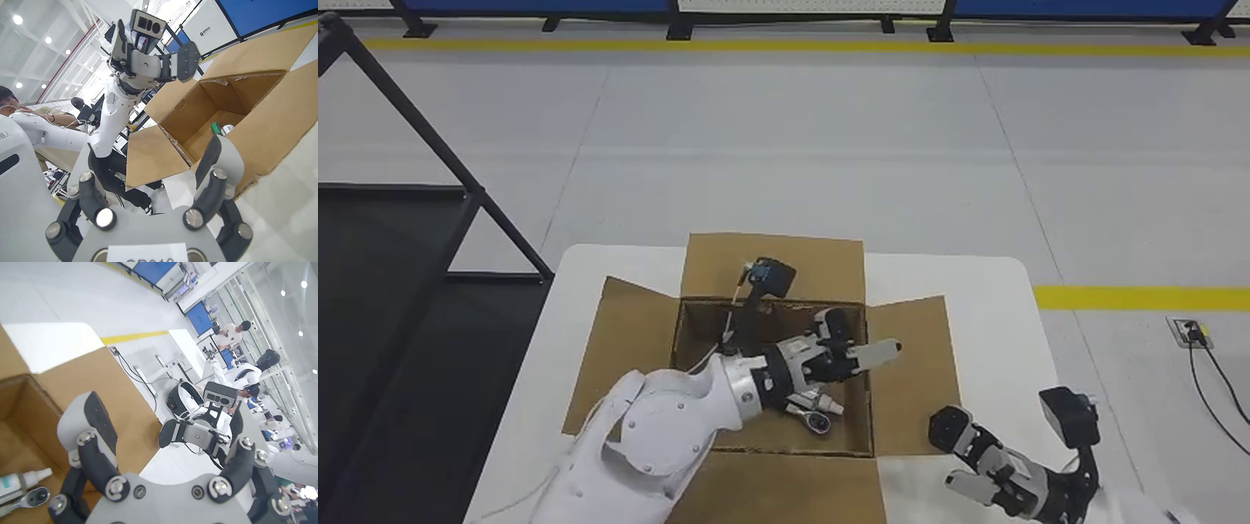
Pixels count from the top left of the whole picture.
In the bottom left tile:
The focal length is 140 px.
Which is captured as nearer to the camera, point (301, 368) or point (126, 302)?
point (126, 302)

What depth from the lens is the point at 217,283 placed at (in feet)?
18.93

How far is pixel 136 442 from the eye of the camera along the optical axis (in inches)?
18.41

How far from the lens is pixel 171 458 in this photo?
1578 millimetres

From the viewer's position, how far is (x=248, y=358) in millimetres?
6432

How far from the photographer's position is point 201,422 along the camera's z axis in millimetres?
309

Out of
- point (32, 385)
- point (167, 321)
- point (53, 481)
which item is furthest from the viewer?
point (167, 321)

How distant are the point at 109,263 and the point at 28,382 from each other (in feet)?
11.69

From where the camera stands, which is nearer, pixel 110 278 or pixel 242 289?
pixel 110 278

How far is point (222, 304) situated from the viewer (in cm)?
679.3

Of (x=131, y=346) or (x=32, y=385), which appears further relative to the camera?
(x=131, y=346)

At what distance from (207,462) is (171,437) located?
226.0 cm

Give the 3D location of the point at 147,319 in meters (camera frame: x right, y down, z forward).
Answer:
(-0.239, -1.544, 2.904)

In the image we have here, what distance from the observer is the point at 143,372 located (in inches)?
73.90

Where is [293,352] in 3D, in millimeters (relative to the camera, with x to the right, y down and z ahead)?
(6624, -2022, 6063)

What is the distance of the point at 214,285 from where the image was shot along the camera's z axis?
229.70 inches

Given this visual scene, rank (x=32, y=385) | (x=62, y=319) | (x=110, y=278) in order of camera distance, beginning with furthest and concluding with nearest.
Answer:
(x=110, y=278) → (x=62, y=319) → (x=32, y=385)

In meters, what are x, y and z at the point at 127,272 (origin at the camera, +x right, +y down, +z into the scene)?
(-0.762, -2.840, 3.195)

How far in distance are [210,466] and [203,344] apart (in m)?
2.21

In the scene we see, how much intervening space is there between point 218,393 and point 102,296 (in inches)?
91.47

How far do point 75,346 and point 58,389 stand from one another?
0.577ft

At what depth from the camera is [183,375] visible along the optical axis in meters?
3.10

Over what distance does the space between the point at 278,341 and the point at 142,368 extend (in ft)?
25.67
